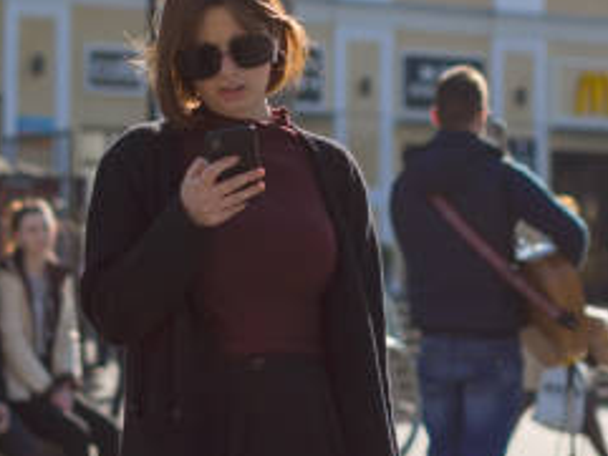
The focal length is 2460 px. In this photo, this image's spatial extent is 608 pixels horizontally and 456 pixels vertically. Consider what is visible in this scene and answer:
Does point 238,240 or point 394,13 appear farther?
point 394,13

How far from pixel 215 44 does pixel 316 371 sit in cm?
62

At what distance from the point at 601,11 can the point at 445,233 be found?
90.0ft

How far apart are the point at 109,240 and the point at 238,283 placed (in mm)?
255

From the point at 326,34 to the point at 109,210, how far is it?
2921cm

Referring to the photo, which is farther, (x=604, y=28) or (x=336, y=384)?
(x=604, y=28)

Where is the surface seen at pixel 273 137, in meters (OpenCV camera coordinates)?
(-0.06, -0.17, 4.53)

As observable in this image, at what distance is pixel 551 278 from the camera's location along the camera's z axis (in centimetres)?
936

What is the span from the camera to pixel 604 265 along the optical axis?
3610cm

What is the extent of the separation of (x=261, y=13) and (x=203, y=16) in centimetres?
11

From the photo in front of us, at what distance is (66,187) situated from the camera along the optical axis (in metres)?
27.1

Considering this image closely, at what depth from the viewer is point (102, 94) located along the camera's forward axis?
104 ft

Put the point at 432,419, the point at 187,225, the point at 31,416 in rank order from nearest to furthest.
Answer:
the point at 187,225 < the point at 432,419 < the point at 31,416

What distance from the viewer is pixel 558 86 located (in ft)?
118

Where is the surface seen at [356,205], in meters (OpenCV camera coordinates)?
(0.10, -0.04, 4.60)

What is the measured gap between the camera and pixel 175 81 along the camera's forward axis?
14.8 ft

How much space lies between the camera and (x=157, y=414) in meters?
4.42

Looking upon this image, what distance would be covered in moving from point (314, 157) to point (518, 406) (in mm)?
4856

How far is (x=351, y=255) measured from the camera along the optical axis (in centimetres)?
452

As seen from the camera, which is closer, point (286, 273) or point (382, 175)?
point (286, 273)

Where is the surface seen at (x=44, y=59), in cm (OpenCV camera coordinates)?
(-328, -214, 3114)

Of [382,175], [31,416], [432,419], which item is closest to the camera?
[432,419]

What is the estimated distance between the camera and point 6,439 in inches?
466
